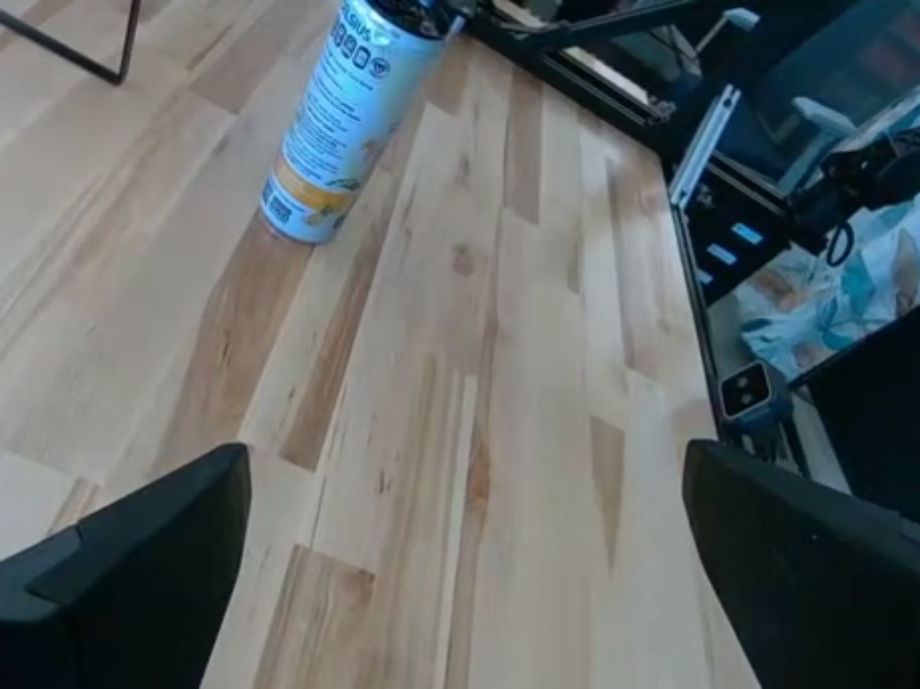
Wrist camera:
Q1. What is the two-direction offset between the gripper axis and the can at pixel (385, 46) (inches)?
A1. left 0.9, then up 3.8

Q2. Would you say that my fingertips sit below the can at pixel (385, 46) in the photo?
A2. yes

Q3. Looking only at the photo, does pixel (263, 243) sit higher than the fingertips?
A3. yes

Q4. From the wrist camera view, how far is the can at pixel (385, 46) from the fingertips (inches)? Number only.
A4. 10.9

